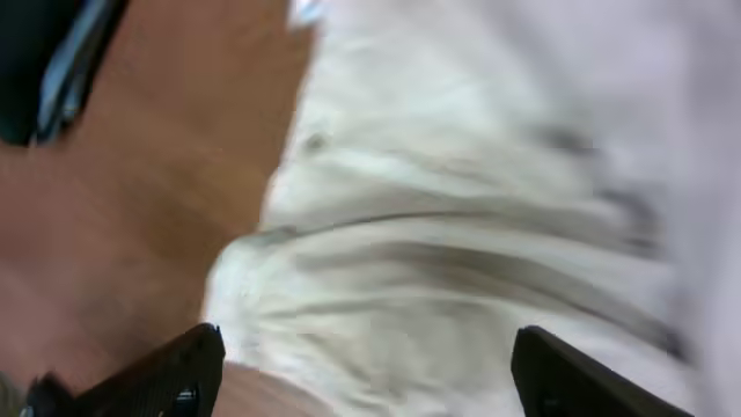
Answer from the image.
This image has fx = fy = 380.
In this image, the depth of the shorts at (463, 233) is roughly 289 millimetres.
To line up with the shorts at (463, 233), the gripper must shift right.
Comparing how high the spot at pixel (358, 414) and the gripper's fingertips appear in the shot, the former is lower.
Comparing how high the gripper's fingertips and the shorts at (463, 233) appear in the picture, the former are lower.
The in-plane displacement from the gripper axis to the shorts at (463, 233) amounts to 73 millimetres to the right and 67 millimetres down.
